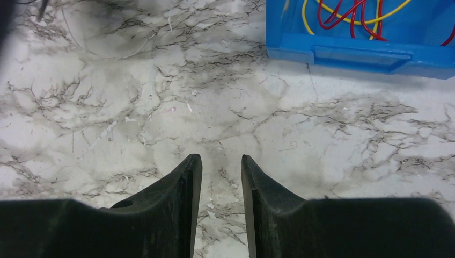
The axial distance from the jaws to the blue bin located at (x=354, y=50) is 8.8 centimetres.
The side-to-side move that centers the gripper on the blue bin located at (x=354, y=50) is 10.8 centimetres to the right.
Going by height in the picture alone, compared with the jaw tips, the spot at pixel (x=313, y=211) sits lower.
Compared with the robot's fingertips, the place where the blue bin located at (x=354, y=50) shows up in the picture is higher.
